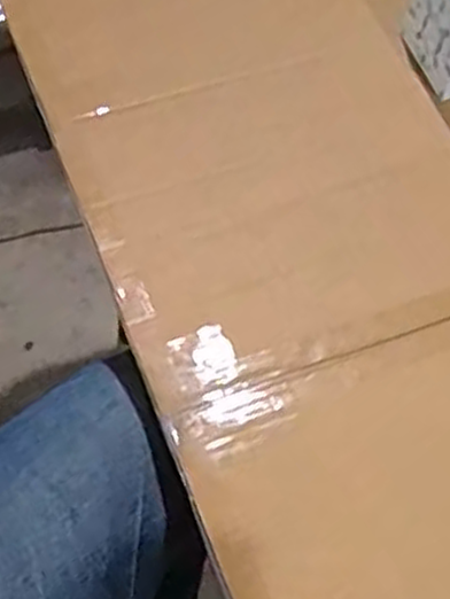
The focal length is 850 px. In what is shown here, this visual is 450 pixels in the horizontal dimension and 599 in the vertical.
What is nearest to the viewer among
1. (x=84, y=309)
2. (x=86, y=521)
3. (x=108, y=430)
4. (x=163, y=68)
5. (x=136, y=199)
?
(x=86, y=521)

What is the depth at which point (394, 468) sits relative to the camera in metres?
0.57

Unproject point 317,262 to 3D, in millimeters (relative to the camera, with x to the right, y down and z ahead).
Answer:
(69, -28, 639)

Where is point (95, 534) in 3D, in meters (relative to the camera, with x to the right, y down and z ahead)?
(-0.080, 0.146, 0.537)

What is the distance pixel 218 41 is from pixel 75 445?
39.8 cm

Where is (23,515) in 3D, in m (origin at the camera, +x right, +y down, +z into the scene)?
(-0.120, 0.129, 0.514)

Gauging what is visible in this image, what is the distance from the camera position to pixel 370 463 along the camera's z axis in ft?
1.86

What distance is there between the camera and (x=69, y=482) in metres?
0.54

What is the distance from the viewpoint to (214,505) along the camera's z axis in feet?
1.77

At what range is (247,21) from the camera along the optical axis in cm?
78.6

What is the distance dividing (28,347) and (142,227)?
2.650 feet

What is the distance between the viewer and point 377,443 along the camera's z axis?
57.2 cm

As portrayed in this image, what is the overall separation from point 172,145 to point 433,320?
0.817ft

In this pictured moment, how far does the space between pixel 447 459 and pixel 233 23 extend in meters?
0.44

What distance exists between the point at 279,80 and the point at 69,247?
82.4cm

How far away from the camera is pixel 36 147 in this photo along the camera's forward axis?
1.61m

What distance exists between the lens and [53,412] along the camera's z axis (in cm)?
59.4

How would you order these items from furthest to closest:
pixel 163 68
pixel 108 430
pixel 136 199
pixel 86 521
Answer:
pixel 163 68, pixel 136 199, pixel 108 430, pixel 86 521

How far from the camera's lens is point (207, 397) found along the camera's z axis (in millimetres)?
576

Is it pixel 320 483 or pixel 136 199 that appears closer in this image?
pixel 320 483

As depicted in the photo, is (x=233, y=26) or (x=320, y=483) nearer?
(x=320, y=483)

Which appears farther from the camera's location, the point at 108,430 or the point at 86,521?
the point at 108,430

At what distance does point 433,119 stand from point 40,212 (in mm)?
970
